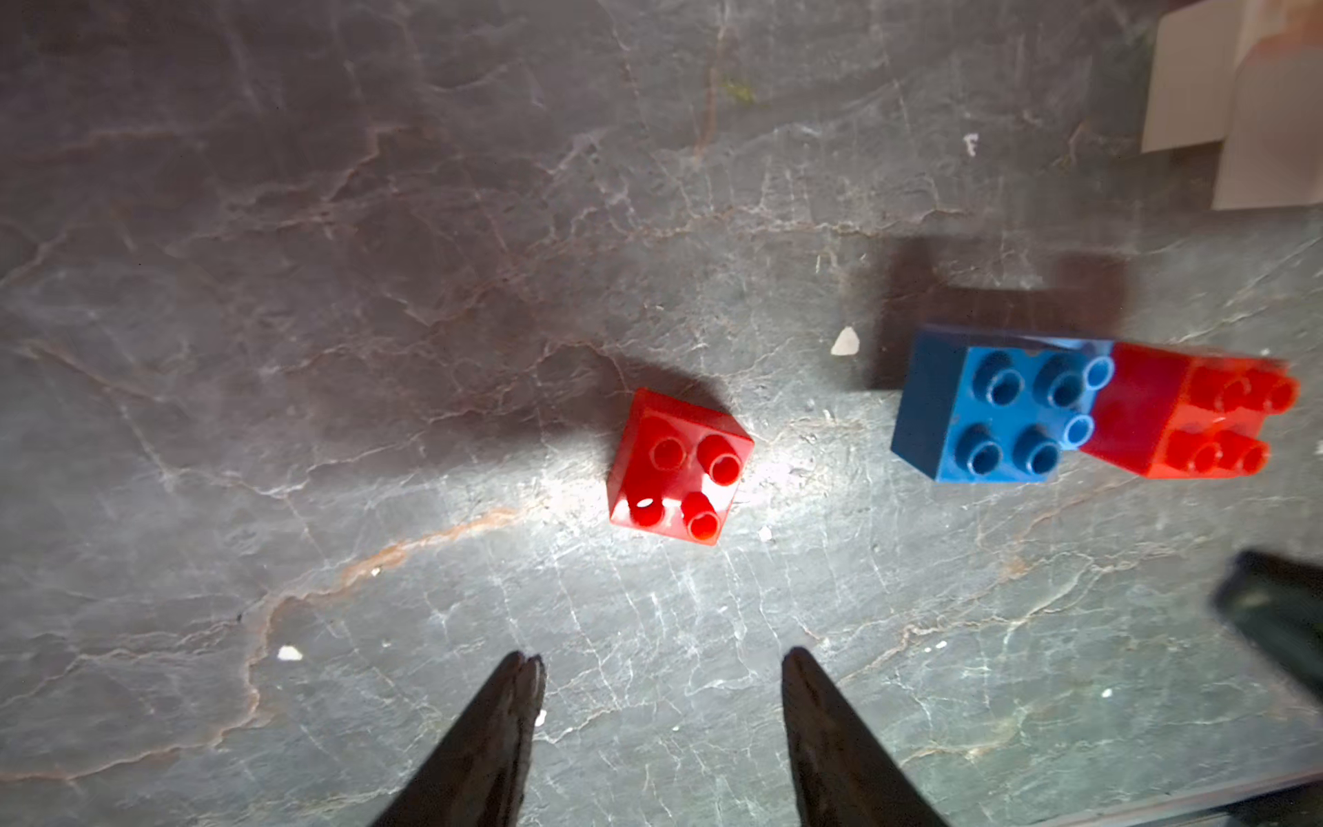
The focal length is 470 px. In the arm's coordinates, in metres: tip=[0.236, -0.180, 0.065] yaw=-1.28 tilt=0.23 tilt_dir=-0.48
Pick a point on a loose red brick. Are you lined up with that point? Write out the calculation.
Loose red brick: pixel (676, 469)
Going straight down, the gripper lands at: (629, 527)
Error right in the picture ≈ 0.010 m
Error up in the picture ≈ 0.026 m
Picture right, in the arm's axes = (cos(yaw), sin(yaw)) = (cos(-1.28), sin(-1.28)) = (0.287, -0.958)
Picture up, in the arm's axes = (-sin(yaw), cos(yaw)) = (0.958, 0.287)
Move = error right × picture right + error up × picture up = 0.010 × (0.287, -0.958) + 0.026 × (0.958, 0.287) = (0.028, -0.002) m
New position = tip + move = (0.236, -0.180) + (0.028, -0.002) = (0.264, -0.182) m
Distance to move = √(0.028² + (-0.002)²) = 0.028 m
Lined up (within 0.02 m)? 0.028 ≥ 0.02, so no
